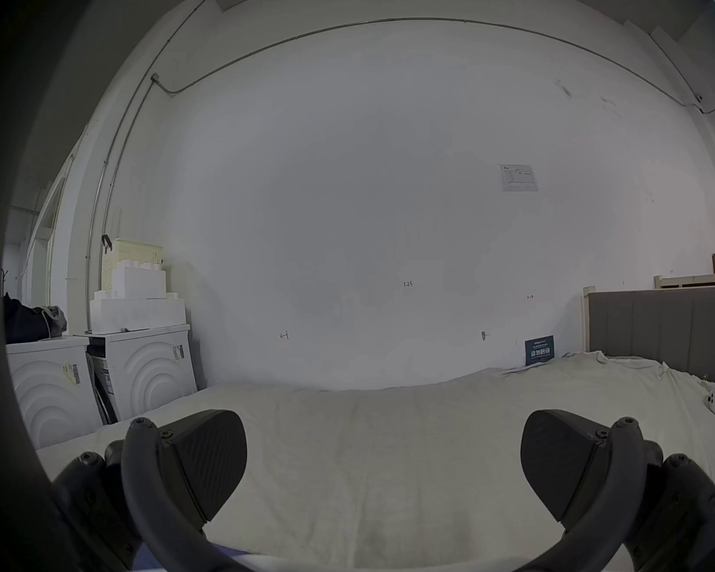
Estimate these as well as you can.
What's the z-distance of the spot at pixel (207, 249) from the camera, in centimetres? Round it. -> 136
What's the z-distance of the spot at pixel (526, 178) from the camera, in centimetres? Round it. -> 105
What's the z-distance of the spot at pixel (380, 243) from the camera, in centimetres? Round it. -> 117
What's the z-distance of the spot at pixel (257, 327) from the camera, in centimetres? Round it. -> 127
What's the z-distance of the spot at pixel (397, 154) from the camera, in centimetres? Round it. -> 118
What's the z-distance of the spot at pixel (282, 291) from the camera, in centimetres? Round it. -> 125
